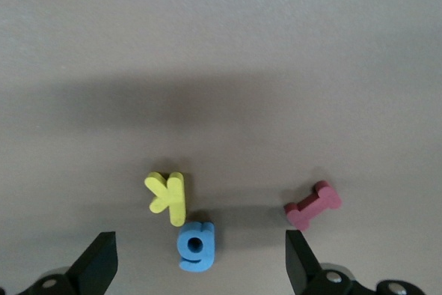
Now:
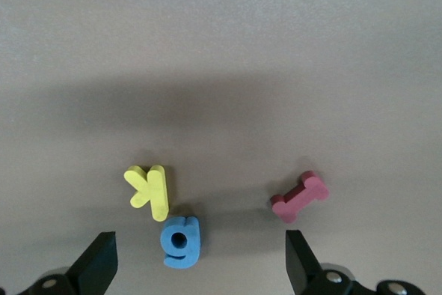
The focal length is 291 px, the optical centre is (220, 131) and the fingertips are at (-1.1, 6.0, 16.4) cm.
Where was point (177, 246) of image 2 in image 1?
[192, 250]
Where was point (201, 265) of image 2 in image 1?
[215, 269]
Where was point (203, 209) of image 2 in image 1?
[219, 215]
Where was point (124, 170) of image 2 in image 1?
[143, 175]
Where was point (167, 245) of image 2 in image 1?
[184, 249]
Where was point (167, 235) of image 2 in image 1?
[184, 240]
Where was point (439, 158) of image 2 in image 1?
out of view
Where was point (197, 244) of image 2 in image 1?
[212, 249]
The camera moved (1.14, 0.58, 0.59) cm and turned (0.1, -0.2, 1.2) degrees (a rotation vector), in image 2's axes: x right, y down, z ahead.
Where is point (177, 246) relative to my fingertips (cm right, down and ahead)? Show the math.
Match in image 1: (192, 250)
Lens distortion: small
Corrected for the turn = (192, 250) rotated by (-0.1, 0.2, -1.2) degrees = (196, 251)
Parallax in x = 196 - 177 = 19 px
Pixels from centre = 196 - 220 = -24 px
Depth = (focal length * move right - pixels from centre * move ahead) / parallax = (291 * 1.14 - (-24) * 0.59) / 19 = (331.74 - (-14.16)) / 19 = 345.9 / 19 = 18.2 cm
Right of the camera = (x - centre x) * depth / focal length = (177 - 220) * 18.2 / 291 = -2.7 cm
Down from the camera = (y - centre y) * depth / focal length = (246 - 131) * 18.2 / 291 = 7.2 cm
From the fingertips = (right, down, depth) - fingertips = (-2.7, 7.2, 18.2) - (-1.1, 6.0, 16.4) = (-1.6, 1.2, 1.8) cm
Would the fingertips close on that exact spot? no
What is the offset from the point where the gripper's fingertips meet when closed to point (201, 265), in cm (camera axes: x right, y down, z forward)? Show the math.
Match in image 1: (215, 269)
Lens distortion: small
Corrected for the turn = (215, 269) rotated by (-0.1, 0.2, -1.2) degrees = (219, 270)
Parallax in x = 219 - 201 = 18 px
Pixels from centre = 219 - 220 = -1 px
Depth = (focal length * move right - pixels from centre * move ahead) / parallax = (291 * 1.14 - (-1) * 0.59) / 18 = (331.74 - (-0.59)) / 18 = 332.33 / 18 = 18.5 cm
Right of the camera = (x - centre x) * depth / focal length = (201 - 220) * 18.5 / 291 = -1.2 cm
Down from the camera = (y - centre y) * depth / focal length = (265 - 131) * 18.5 / 291 = 8.5 cm
From the fingertips = (right, down, depth) - fingertips = (-1.2, 8.5, 18.5) - (-1.1, 6.0, 16.4) = (-0.1, 2.5, 2.1) cm
Would the fingertips close on that exact spot? no
